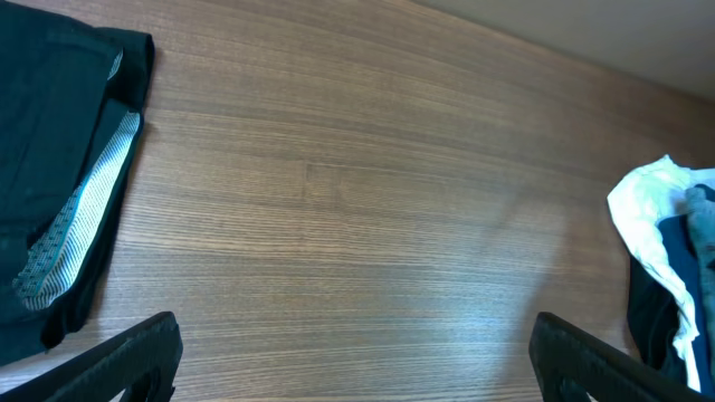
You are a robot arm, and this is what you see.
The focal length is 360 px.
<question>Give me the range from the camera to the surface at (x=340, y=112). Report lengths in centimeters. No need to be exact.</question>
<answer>About 42 centimeters</answer>
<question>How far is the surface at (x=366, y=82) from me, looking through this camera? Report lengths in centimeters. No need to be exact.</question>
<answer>About 44 centimeters</answer>
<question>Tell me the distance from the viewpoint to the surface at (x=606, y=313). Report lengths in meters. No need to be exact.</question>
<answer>About 0.47 meters</answer>
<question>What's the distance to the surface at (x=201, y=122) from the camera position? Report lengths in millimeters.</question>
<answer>About 353 millimeters</answer>
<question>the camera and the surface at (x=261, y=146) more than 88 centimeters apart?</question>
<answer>No</answer>
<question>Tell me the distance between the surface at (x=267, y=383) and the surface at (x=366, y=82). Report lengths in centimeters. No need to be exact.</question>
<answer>About 34 centimeters</answer>
